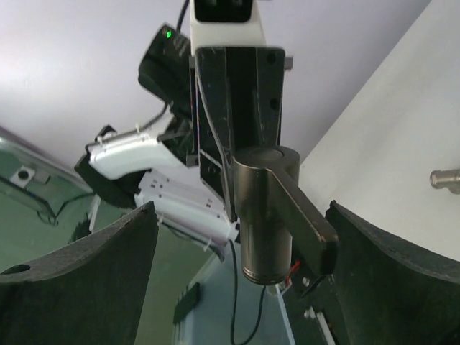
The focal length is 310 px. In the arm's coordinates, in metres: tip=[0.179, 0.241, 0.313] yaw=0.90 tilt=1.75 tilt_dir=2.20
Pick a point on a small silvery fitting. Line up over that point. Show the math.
Small silvery fitting: at (455, 180)
Spot straight below the gripper: (242, 207)
Error right in the picture ≈ 0.054 m
Error up in the picture ≈ 0.204 m
Picture right, in the arm's axes = (cos(yaw), sin(yaw)) = (cos(0.90), sin(0.90)) = (0.622, 0.783)
Picture up, in the arm's axes = (-sin(yaw), cos(yaw)) = (-0.783, 0.622)
Move = error right × picture right + error up × picture up = 0.054 × (0.622, 0.783) + 0.204 × (-0.783, 0.622) = (-0.126, 0.169) m
Goal = tip + move = (0.179, 0.241) + (-0.126, 0.169) = (0.053, 0.410) m
Distance to move = √((-0.126)² + 0.169²) = 0.211 m
Already lined up (within 0.02 m)? 0.211 ≥ 0.02, so no
